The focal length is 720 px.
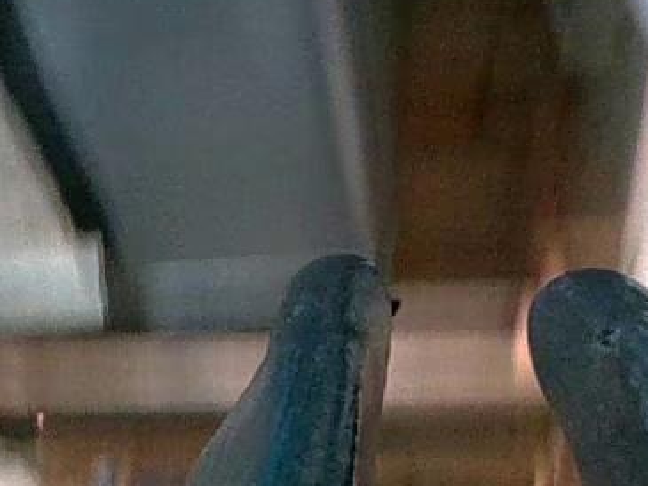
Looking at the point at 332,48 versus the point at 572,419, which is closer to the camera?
the point at 572,419

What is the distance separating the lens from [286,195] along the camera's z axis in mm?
278

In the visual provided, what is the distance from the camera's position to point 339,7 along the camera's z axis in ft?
0.800

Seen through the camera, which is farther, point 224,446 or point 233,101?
point 233,101

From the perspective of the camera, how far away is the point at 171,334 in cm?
32.5

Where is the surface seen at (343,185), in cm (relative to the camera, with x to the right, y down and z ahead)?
(0.8, -2.2, 28.0)

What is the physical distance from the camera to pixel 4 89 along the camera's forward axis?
251mm

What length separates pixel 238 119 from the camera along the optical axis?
0.847 feet

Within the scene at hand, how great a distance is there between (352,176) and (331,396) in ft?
0.719

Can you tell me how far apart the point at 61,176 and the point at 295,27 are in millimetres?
102

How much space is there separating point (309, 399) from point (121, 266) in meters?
0.248

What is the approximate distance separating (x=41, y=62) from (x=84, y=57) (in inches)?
0.54

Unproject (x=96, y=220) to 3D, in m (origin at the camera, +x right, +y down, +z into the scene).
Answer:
(-0.085, -0.008, 0.285)

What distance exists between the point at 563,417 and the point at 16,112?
22.5 centimetres

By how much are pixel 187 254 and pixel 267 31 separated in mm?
99

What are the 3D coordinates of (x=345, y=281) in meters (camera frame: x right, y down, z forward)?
(0.003, 0.005, 0.087)

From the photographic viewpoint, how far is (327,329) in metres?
0.074

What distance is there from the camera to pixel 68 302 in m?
0.313

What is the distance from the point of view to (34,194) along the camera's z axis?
27.8 cm

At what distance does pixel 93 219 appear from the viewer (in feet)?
0.934
